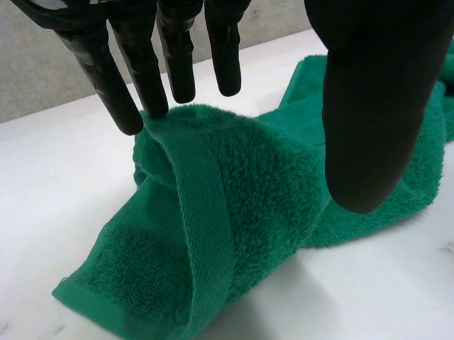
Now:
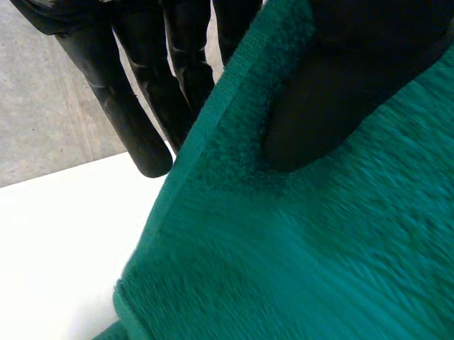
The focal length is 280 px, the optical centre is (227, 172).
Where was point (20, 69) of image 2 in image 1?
out of view
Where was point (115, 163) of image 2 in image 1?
[205, 68]
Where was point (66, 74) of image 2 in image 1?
out of view
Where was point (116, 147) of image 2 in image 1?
[204, 54]
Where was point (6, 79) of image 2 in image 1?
out of view
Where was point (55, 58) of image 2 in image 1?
out of view
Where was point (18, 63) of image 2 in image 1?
out of view
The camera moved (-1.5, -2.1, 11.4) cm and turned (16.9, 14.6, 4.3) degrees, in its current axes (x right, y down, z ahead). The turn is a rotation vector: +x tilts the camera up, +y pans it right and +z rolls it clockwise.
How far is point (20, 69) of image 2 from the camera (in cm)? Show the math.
In image 1: out of view, so can't triangulate
Estimated depth ≈ 48.0 cm
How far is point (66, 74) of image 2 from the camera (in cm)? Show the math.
In image 1: out of view, so can't triangulate
Estimated depth ≈ 52.3 cm
